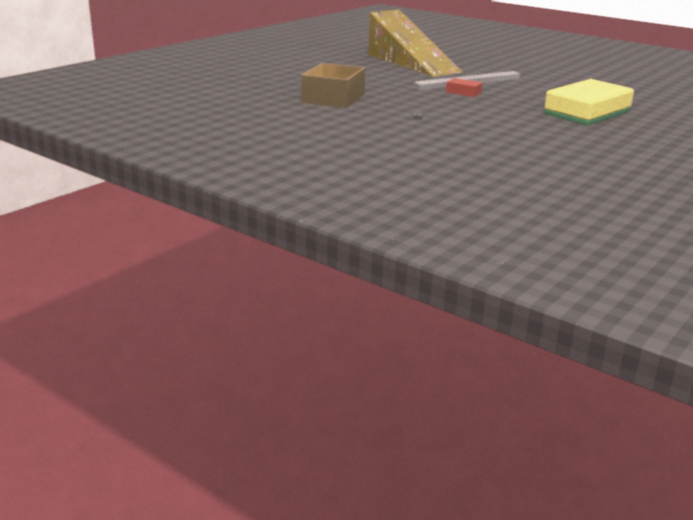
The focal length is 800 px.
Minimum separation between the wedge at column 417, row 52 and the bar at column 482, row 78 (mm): 38
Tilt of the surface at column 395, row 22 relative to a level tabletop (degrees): 23
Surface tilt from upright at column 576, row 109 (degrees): 0
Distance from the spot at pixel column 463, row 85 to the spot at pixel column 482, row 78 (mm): 76
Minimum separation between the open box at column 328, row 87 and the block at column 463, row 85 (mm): 106
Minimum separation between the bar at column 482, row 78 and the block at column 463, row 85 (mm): 11
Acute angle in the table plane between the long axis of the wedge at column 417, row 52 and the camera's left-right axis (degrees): 55
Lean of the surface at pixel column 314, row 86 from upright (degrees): 0
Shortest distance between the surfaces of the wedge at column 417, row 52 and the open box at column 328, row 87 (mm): 138
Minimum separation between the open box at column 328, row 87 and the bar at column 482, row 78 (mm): 77
